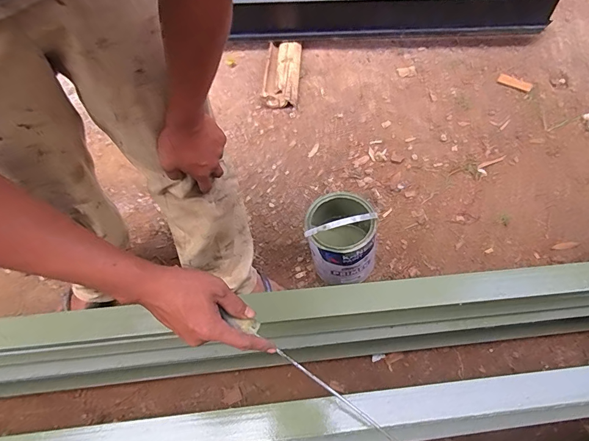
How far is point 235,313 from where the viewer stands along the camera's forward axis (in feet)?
1.597

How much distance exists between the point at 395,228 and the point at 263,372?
0.521 metres

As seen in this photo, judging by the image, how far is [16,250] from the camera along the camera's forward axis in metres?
0.396

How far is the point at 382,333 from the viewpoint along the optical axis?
73.5 cm

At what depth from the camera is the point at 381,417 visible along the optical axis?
21.56 inches

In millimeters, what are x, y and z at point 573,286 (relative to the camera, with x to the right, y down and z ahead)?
(495, 116, 612)

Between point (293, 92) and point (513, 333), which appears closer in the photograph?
point (513, 333)

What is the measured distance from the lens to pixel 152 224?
1168mm

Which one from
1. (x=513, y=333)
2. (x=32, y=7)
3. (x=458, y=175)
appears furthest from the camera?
(x=458, y=175)

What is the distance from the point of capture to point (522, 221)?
1059 mm

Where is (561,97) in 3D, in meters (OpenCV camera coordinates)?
(0.978, -0.451, 1.295)

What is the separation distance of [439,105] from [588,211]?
1.943 feet

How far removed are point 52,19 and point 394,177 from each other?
0.912 meters

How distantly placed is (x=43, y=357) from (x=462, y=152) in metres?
1.223

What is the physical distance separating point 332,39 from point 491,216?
913mm

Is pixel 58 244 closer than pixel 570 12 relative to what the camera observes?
Yes

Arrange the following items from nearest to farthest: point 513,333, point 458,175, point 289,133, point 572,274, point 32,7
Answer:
point 32,7 < point 572,274 < point 513,333 < point 458,175 < point 289,133

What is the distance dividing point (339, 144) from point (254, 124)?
30.8 centimetres

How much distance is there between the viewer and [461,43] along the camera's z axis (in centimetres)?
149.7

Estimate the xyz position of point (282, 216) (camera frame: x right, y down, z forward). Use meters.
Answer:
(-0.030, -0.009, 1.130)

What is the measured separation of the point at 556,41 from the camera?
145.0cm

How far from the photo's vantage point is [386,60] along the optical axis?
1.462 m
